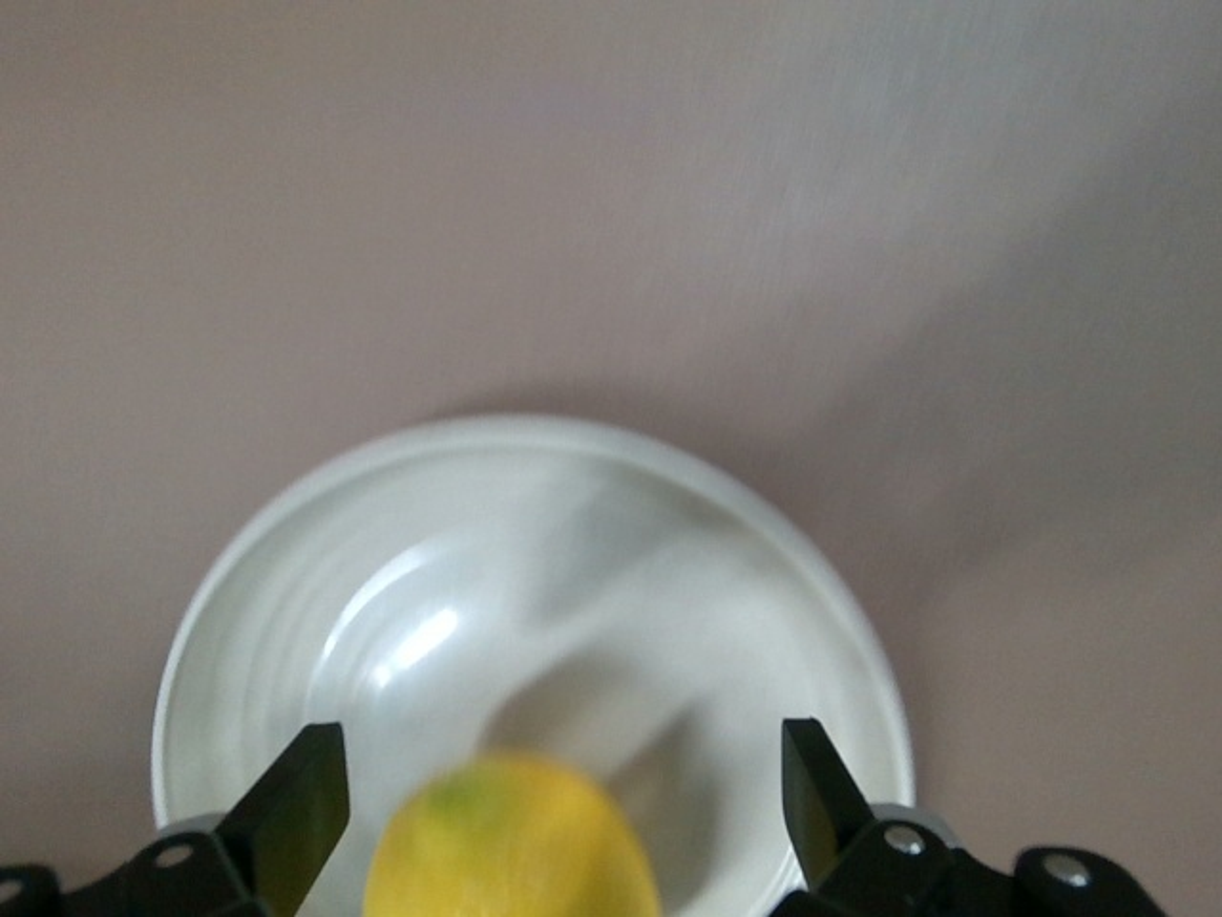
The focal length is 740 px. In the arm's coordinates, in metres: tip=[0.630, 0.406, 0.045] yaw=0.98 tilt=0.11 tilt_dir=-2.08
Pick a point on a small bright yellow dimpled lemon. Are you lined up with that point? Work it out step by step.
Small bright yellow dimpled lemon: at (514, 835)
Spot straight below the gripper: (589, 664)
Error right in the picture ≈ -0.014 m
Error up in the picture ≈ -0.028 m
Picture right, in the arm's axes = (cos(yaw), sin(yaw)) = (cos(0.98), sin(0.98)) = (0.557, 0.830)
Picture up, in the arm's axes = (-sin(yaw), cos(yaw)) = (-0.830, 0.557)
Move = error right × picture right + error up × picture up = -0.014 × (0.557, 0.830) + (-0.028) × (-0.830, 0.557) = (0.015, -0.027) m
Target = tip + move = (0.630, 0.406) + (0.015, -0.027) = (0.645, 0.379) m
Length of the move = √(0.015² + (-0.027)²) = 0.031 m
Lined up (within 0.02 m)? 0.031 ≥ 0.02, so no
